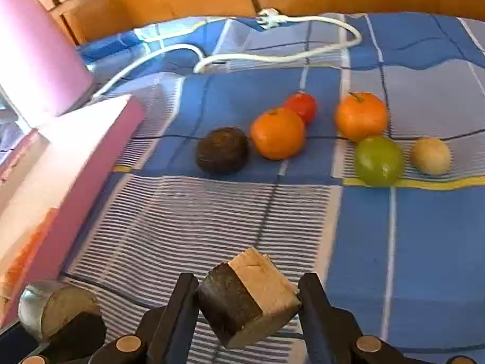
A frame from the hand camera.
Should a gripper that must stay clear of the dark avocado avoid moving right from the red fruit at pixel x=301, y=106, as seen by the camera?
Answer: no
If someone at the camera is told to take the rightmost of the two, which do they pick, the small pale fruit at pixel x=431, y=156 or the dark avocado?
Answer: the small pale fruit
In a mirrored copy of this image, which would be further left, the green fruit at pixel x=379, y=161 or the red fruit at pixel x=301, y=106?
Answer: the green fruit
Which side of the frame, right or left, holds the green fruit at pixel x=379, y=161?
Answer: right
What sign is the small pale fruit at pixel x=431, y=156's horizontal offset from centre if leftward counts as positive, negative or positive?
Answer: negative
